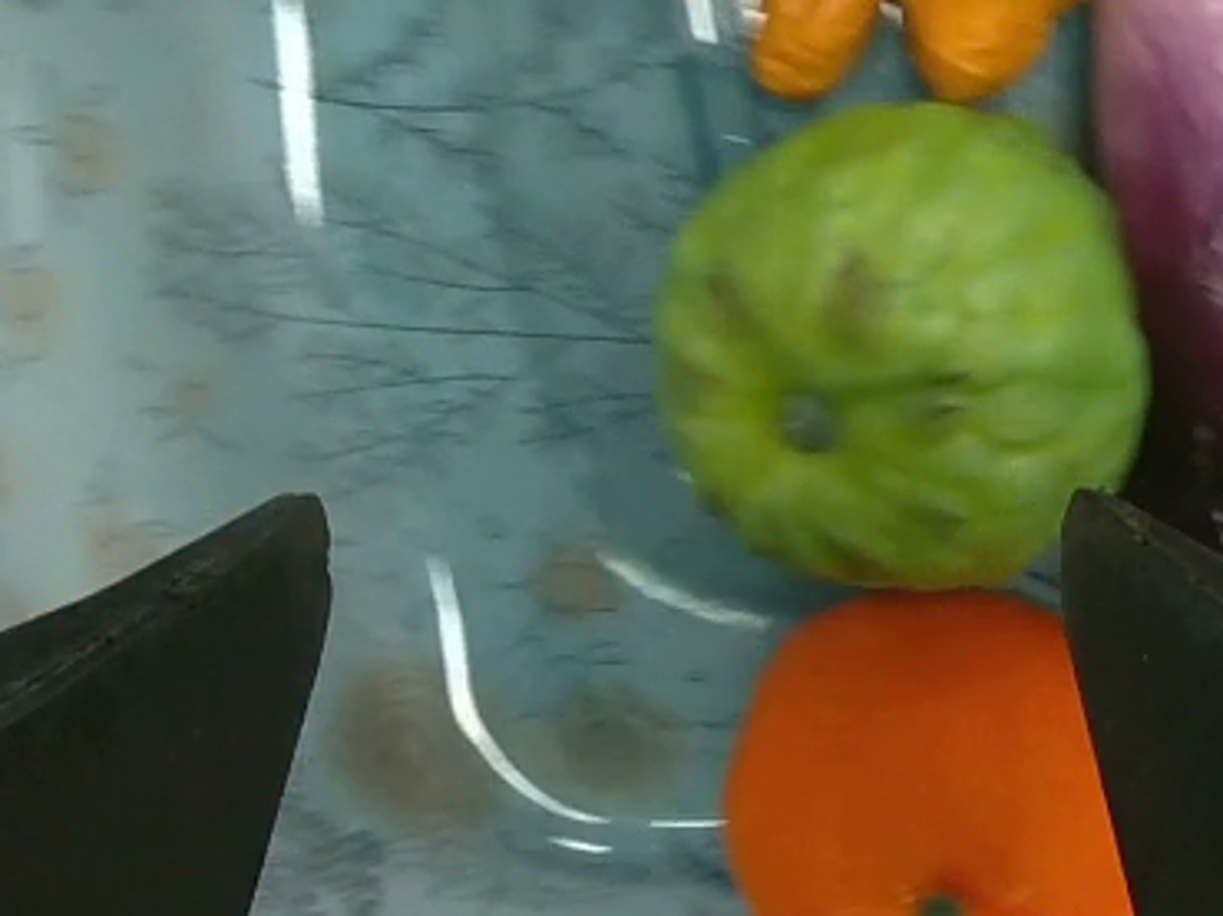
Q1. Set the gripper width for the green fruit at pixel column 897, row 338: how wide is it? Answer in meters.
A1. Approximately 0.066 meters

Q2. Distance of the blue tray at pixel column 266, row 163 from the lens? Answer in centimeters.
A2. Approximately 26.2 centimeters

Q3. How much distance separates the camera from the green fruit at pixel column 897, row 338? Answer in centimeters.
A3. Approximately 16.7 centimeters

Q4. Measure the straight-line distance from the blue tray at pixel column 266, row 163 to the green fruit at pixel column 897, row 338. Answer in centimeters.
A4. Approximately 15.2 centimeters

